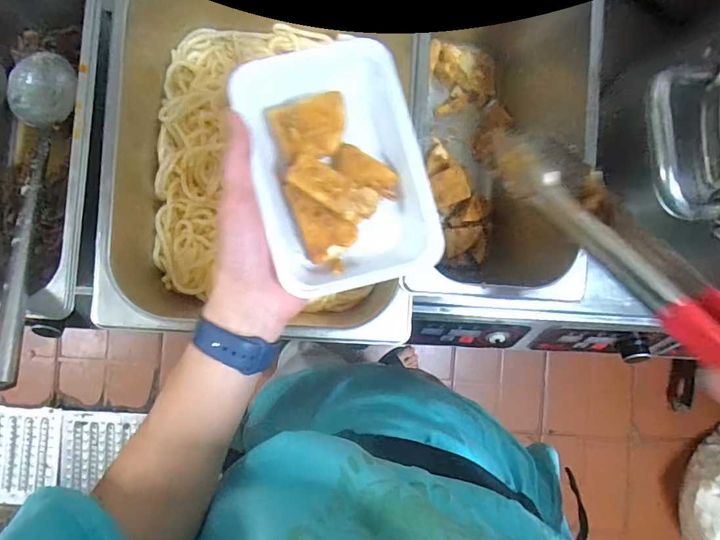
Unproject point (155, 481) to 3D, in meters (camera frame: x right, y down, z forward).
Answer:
(-0.132, 0.137, 0.285)

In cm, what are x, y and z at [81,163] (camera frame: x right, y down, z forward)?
(-22.6, -8.7, 35.6)

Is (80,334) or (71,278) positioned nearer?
(71,278)

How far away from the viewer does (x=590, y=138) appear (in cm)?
41.5

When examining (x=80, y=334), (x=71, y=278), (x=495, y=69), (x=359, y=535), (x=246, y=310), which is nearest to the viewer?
(x=359, y=535)

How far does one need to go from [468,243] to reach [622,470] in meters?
1.31

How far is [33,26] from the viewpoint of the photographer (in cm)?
47.1

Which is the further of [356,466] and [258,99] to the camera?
[258,99]

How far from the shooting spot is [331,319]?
0.44 metres

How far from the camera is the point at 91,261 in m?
0.36

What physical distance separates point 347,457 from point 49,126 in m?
0.45

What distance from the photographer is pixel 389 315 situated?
38.5 cm

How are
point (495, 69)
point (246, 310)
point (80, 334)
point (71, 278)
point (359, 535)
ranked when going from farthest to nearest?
1. point (80, 334)
2. point (495, 69)
3. point (71, 278)
4. point (246, 310)
5. point (359, 535)

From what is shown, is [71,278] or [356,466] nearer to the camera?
[356,466]

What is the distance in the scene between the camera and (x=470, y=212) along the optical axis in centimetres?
51.5

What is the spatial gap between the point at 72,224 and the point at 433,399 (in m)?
0.34

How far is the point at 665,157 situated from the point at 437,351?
3.671ft

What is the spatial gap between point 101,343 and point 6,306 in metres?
1.14

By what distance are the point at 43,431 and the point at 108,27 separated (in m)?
1.44

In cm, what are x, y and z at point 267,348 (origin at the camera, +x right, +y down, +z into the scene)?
(-6.4, 5.4, 30.7)

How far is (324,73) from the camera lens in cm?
32.2

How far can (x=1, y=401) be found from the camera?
1.34m

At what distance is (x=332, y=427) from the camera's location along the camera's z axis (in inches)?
14.07
